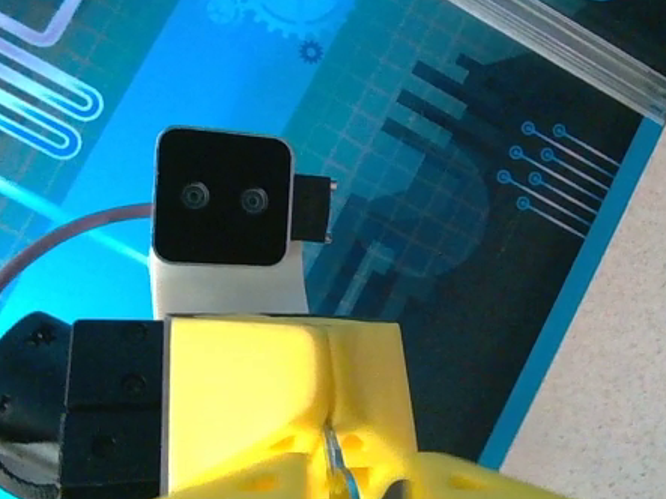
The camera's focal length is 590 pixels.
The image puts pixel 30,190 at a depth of 71.9 cm.
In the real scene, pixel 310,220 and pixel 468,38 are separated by 66.5 cm, point to point.
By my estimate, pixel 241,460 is 10.1 cm from the camera.
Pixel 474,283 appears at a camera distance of 75.5 cm.
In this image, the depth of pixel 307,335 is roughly 10.1 cm.
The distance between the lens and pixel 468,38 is 77.6 cm.
